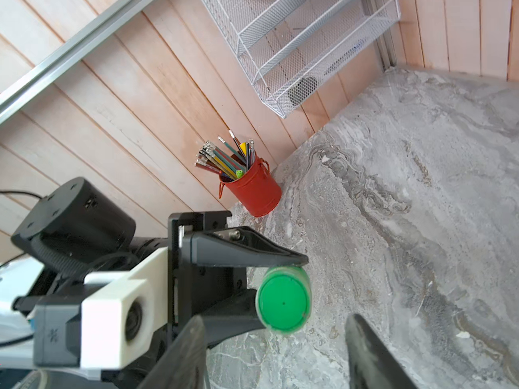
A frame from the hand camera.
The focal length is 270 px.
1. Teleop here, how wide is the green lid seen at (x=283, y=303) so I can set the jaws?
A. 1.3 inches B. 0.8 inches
A
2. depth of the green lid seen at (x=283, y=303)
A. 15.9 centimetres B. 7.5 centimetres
A
